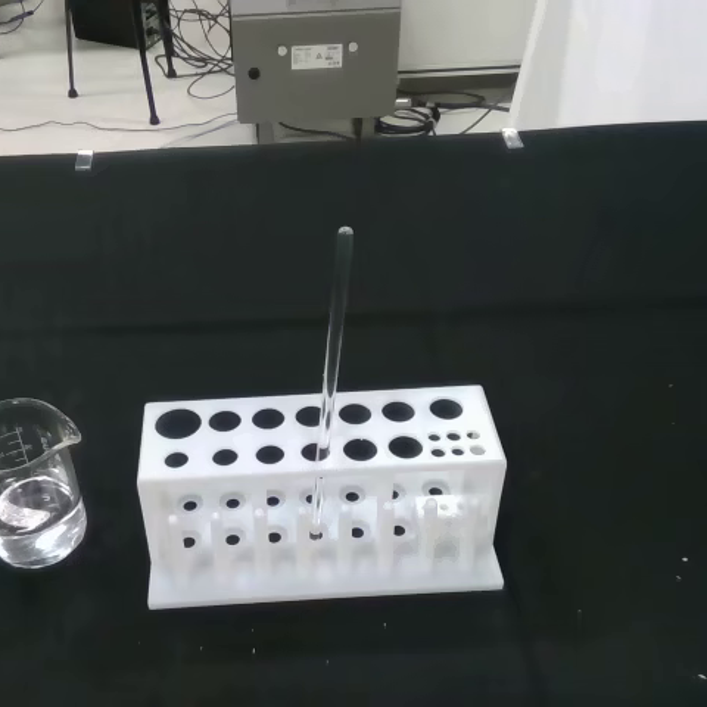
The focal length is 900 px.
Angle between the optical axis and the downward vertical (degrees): 50
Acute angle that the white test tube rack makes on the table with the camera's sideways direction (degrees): 6
